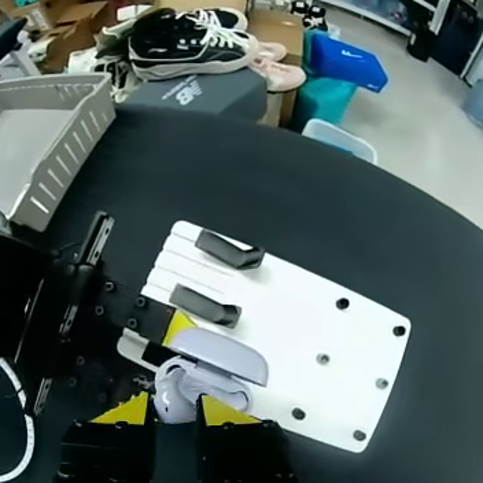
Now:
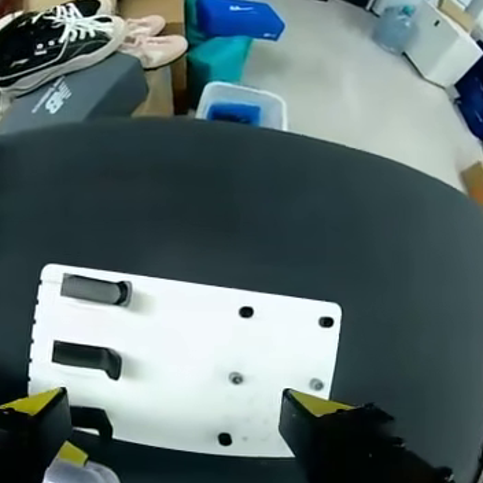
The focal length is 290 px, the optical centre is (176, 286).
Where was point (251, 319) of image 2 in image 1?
[344, 311]
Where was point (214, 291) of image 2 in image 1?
[319, 280]
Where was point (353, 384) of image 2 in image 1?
[409, 392]
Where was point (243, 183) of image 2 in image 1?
[354, 202]
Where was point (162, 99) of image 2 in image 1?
[272, 123]
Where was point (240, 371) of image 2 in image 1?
[328, 354]
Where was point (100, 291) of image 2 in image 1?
[230, 253]
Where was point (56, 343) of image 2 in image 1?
[178, 287]
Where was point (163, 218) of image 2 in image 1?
[288, 212]
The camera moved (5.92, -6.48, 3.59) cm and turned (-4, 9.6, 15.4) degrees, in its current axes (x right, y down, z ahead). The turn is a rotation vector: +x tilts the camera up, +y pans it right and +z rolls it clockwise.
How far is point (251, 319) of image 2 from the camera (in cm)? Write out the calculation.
Match in image 1: (344, 311)
Lens distortion: too large to triangulate
Depth by eye ≈ 25.5 cm
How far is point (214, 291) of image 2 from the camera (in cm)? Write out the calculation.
Match in image 1: (319, 280)
Lens distortion: too large to triangulate
Depth by eye ≈ 26.0 cm
